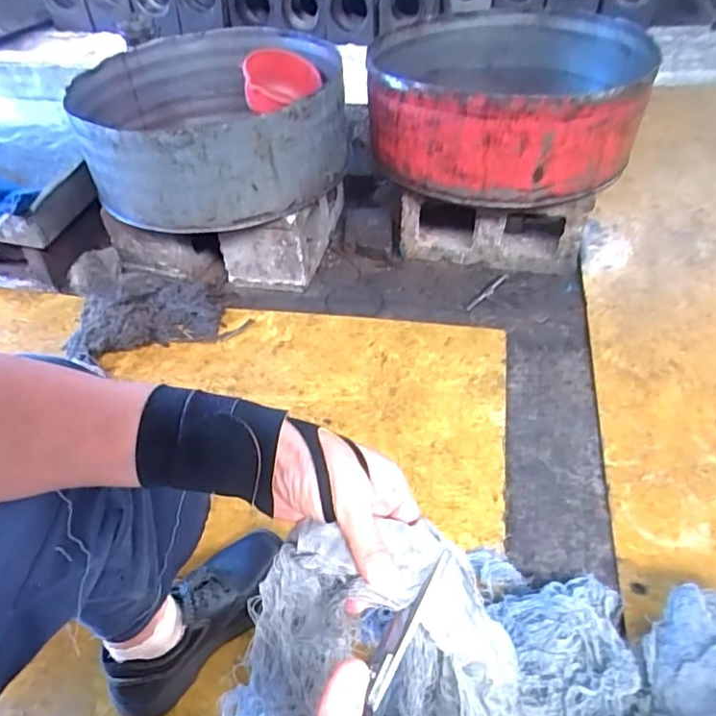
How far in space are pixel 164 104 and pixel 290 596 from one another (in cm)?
132.8

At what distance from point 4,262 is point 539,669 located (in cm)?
134.1

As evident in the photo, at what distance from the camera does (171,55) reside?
4.360 ft

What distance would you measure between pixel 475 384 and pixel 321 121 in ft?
1.859

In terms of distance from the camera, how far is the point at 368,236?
126.0 centimetres

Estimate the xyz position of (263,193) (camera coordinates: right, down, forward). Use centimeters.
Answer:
(-17.7, -30.7, 104.5)

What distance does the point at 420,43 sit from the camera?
4.234 feet

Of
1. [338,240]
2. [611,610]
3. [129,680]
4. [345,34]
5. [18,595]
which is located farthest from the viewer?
[345,34]

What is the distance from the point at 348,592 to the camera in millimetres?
305

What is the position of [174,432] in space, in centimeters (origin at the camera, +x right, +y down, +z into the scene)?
(-10.5, 4.2, 31.3)

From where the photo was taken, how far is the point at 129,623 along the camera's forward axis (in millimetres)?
523

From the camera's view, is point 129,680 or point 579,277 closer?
point 129,680

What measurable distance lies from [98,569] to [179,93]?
4.111 feet

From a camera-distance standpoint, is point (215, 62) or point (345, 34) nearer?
point (215, 62)

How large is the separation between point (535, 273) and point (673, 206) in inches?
16.99

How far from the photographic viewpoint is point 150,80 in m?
1.332

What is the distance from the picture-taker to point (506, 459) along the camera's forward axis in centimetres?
87.2

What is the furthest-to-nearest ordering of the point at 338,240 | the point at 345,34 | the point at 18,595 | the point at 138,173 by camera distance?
the point at 345,34 → the point at 338,240 → the point at 138,173 → the point at 18,595

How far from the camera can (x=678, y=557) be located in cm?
75.0

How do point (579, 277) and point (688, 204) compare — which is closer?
point (579, 277)

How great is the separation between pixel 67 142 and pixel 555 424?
145.0cm

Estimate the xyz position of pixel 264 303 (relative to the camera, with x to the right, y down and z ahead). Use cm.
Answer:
(-20.5, -11.9, 121.5)

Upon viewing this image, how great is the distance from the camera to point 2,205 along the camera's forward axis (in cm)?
106.8
